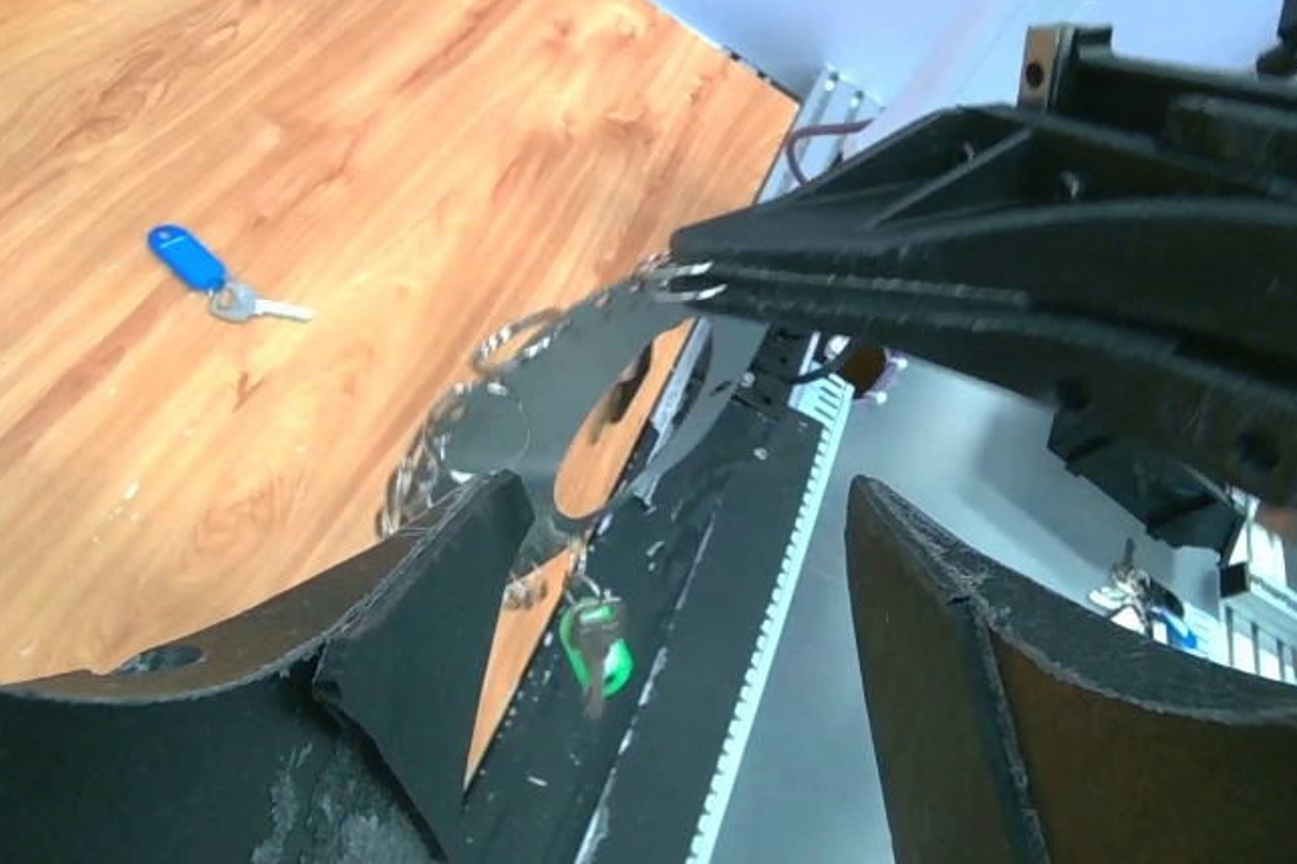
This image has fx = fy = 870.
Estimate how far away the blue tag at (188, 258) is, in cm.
49.0
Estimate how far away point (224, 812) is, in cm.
5.9
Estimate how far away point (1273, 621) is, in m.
0.73
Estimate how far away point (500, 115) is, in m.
0.63
